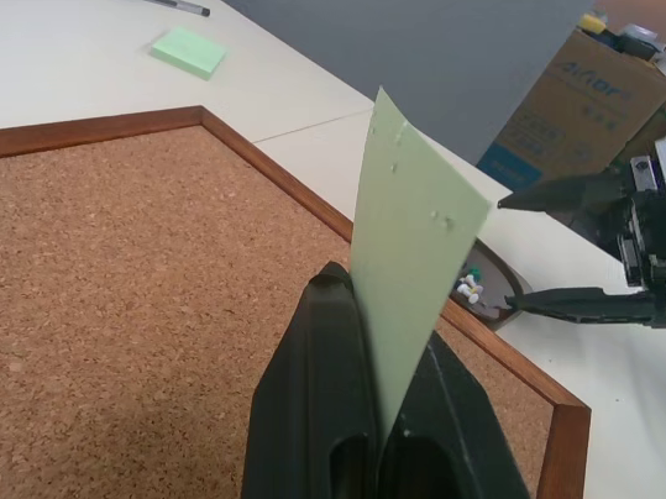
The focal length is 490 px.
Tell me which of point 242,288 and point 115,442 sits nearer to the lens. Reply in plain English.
The nearer one is point 115,442.
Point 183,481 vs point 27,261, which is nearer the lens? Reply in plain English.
Looks like point 183,481.
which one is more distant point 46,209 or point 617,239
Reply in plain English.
Point 617,239 is further away.
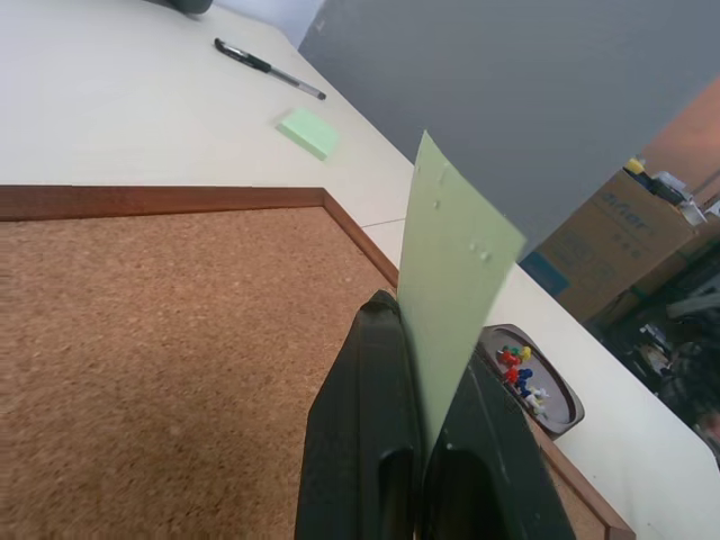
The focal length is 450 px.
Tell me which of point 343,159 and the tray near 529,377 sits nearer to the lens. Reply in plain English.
The nearer one is the tray near 529,377.
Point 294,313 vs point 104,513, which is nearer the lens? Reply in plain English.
Looks like point 104,513.
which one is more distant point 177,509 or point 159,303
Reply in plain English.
Point 159,303 is further away.
